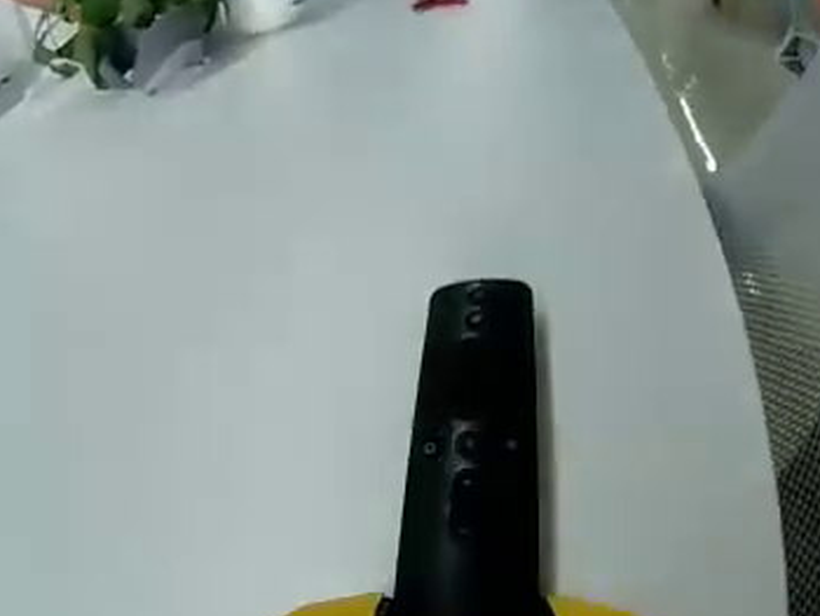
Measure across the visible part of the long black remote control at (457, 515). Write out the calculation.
Actual span ≈ 3.4 cm
Edges: (403, 509), (538, 526)
Span in the image = √((538 - 403)² + (526 - 509)²) = 136 px
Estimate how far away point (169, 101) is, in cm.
36.7
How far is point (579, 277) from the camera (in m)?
0.200
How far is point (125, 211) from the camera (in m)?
0.252
